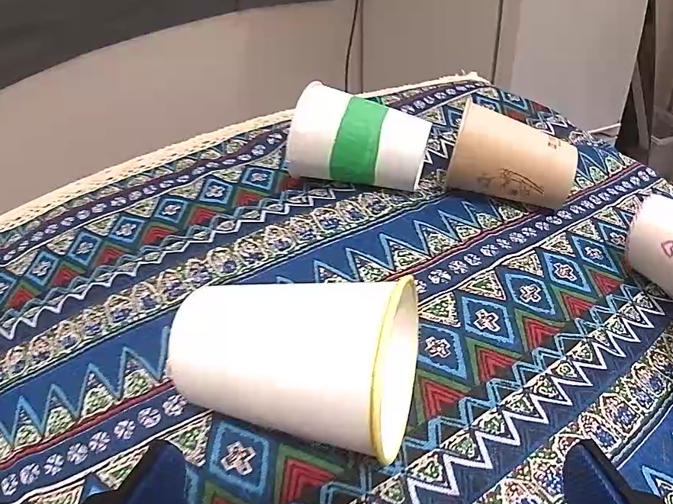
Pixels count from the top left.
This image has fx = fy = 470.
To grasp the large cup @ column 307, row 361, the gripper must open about 6 cm.
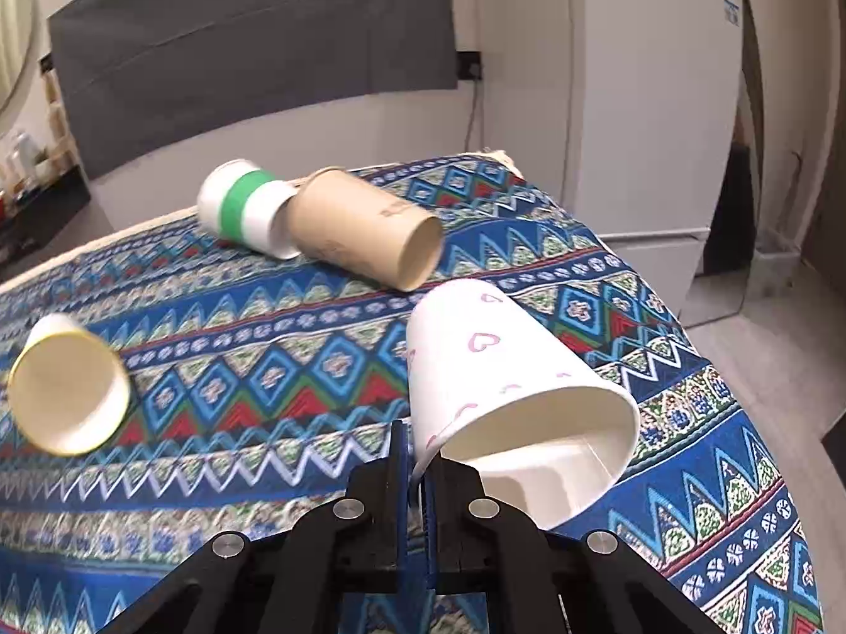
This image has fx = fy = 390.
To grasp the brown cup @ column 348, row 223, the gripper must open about 5 cm.
